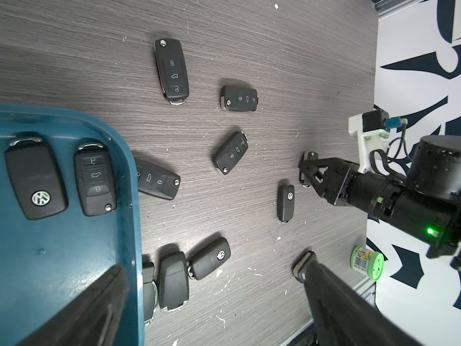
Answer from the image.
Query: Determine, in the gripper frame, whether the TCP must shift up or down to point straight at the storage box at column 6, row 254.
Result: down
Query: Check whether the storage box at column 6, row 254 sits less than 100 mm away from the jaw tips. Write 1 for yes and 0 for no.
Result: 0
